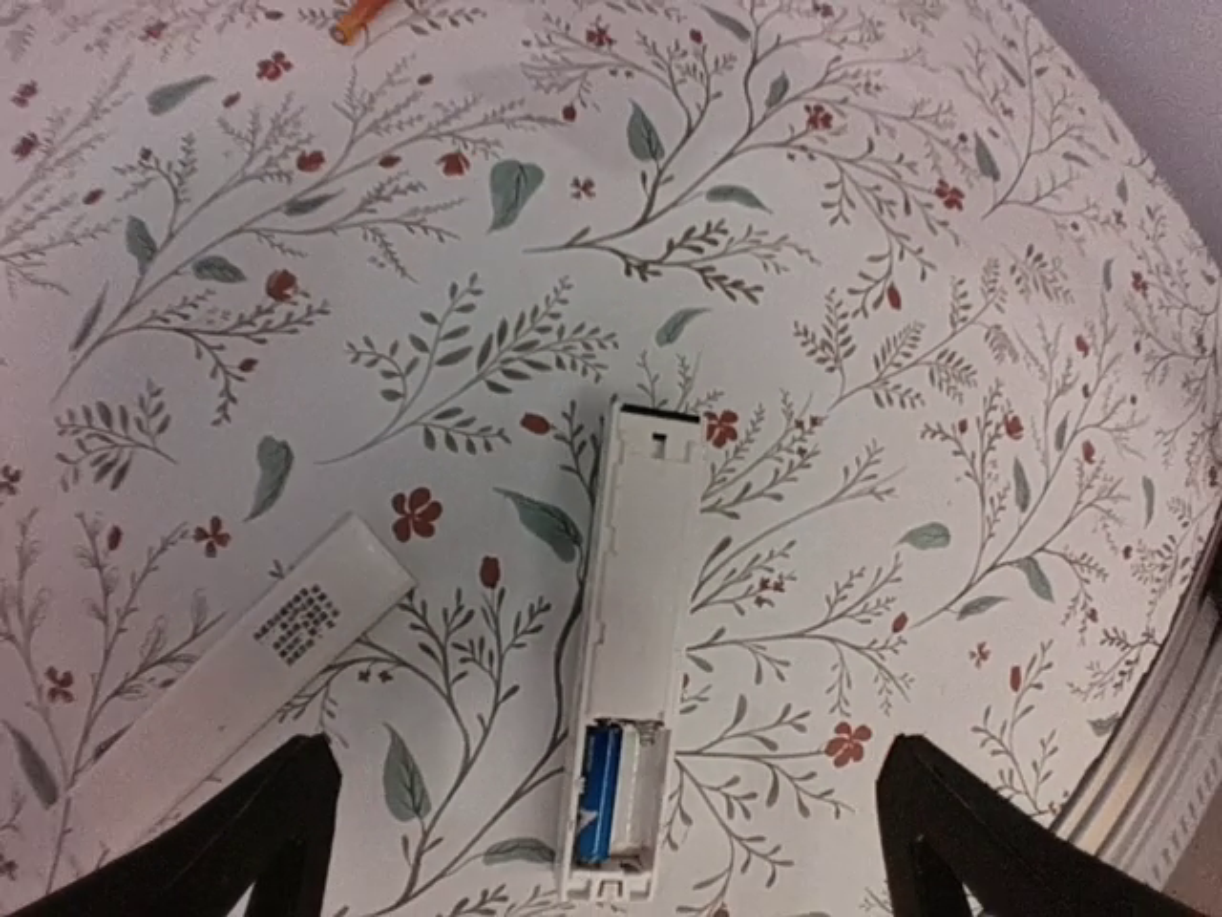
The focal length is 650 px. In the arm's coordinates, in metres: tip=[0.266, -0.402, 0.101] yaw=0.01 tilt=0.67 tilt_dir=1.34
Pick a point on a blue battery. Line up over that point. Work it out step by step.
Blue battery: pixel (600, 772)
Where the gripper would land: (543, 689)
Gap right in the image: about 0.014 m
Gap up in the image: about -0.021 m
Image right, in the arm's axes = (cos(yaw), sin(yaw)) = (cos(0.01), sin(0.01)) = (1.000, 0.010)
Image up, in the arm's axes = (-sin(yaw), cos(yaw)) = (-0.010, 1.000)
Move = gap right * image right + gap up * image up = 0.014 * (1.000, 0.010) + (-0.021) * (-0.010, 1.000) = (0.014, -0.021) m
Goal = tip + move = (0.266, -0.402) + (0.014, -0.021) = (0.280, -0.423) m
Distance to move = sqrt(0.014^2 + (-0.021)^2) = 0.025 m
Lined up before moving (within 0.02 m)? 0.025 >= 0.02, so no
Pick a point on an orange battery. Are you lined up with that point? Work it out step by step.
Orange battery: pixel (350, 27)
Where the gripper would land: (543, 689)
Gap right in the image: about -0.092 m
Gap up in the image: about 0.252 m
Image right, in the arm's axes = (cos(yaw), sin(yaw)) = (cos(0.01), sin(0.01)) = (1.000, 0.010)
Image up, in the arm's axes = (-sin(yaw), cos(yaw)) = (-0.010, 1.000)
Move = gap right * image right + gap up * image up = -0.092 * (1.000, 0.010) + 0.252 * (-0.010, 1.000) = (-0.095, 0.251) m
Goal = tip + move = (0.266, -0.402) + (-0.095, 0.251) = (0.171, -0.151) m
Distance to move = sqrt((-0.095)^2 + 0.251^2) = 0.268 m
Lined up (within 0.02 m)? 0.268 >= 0.02, so no
